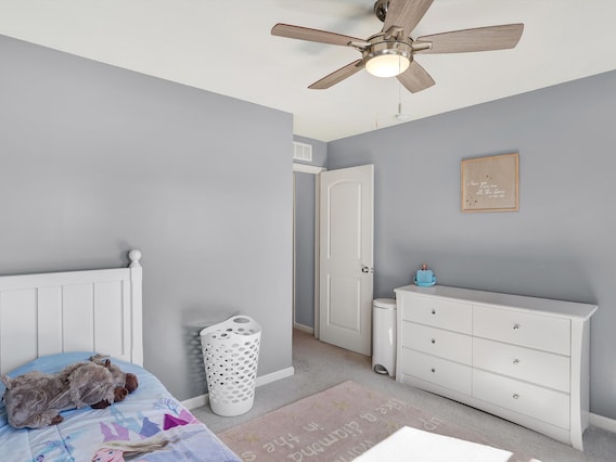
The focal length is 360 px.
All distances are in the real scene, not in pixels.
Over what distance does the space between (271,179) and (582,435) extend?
2.98 meters

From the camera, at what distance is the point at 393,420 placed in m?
2.61

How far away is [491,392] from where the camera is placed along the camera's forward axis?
107 inches

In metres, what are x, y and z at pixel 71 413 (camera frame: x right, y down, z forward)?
(-1.07, 0.82, 1.60)

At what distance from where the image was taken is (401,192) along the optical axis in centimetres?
380

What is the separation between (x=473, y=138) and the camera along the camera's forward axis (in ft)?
10.7

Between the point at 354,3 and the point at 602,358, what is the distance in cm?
287

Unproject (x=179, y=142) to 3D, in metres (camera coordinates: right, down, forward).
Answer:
(-0.98, -0.67, 2.71)

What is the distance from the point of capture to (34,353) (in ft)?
6.68

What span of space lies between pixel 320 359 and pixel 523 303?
6.74ft

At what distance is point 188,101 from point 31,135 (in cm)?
106

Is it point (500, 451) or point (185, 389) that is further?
point (185, 389)

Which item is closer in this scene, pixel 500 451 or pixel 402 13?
pixel 402 13

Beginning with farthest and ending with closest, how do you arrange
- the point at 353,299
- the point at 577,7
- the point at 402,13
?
the point at 353,299 → the point at 577,7 → the point at 402,13

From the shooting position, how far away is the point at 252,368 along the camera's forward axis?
2715 mm

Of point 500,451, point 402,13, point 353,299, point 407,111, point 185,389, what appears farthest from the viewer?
point 353,299

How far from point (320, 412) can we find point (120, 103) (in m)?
2.65

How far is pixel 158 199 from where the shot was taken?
8.53 feet

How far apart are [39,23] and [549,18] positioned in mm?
2696

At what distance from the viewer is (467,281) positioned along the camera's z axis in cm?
331

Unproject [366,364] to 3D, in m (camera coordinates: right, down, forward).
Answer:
(0.60, 1.38, 3.71)

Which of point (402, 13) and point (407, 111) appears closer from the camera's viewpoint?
point (402, 13)

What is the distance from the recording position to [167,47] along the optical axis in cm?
217
